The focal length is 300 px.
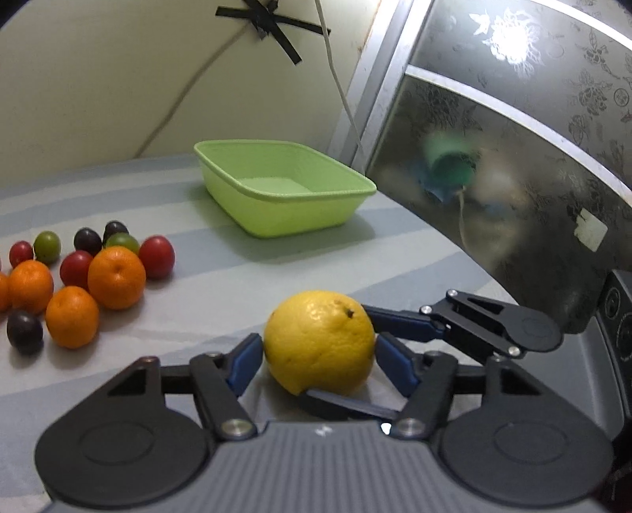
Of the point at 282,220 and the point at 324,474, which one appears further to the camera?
the point at 282,220

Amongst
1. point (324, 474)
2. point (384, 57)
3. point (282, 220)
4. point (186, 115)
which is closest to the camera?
point (324, 474)

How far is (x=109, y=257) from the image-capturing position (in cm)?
15.0

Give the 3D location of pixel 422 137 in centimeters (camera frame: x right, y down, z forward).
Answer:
(20.6, -28.0, 54.3)

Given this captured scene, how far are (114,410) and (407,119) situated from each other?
0.658 meters

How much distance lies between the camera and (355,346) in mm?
131

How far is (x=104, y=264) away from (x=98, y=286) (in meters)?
0.014

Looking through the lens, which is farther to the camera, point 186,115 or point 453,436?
point 186,115

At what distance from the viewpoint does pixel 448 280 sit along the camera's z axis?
12.88 inches

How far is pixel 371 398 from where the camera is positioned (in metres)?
0.174

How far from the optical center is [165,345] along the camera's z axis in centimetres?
15.9

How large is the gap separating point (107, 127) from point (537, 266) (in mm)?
766

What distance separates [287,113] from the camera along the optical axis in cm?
52.7

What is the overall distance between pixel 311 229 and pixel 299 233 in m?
0.014

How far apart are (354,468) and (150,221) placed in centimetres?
28.3

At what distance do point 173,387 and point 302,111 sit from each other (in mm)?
590

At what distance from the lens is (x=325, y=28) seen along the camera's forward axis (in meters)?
0.321

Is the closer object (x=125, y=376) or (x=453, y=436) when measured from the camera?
(x=453, y=436)

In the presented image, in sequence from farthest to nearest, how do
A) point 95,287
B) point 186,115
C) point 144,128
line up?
point 186,115
point 144,128
point 95,287

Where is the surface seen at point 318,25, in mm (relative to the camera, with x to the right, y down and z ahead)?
(-9, -470, 414)

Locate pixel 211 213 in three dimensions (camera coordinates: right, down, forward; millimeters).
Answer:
(-119, -61, 292)

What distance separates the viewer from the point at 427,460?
48 mm

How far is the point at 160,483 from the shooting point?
0.038 meters
